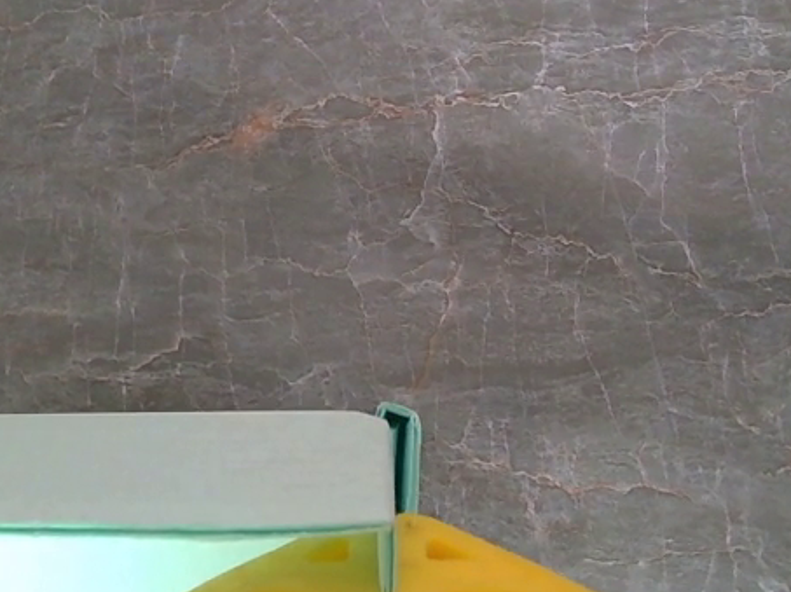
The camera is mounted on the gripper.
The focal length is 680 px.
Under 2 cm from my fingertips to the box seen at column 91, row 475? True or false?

False

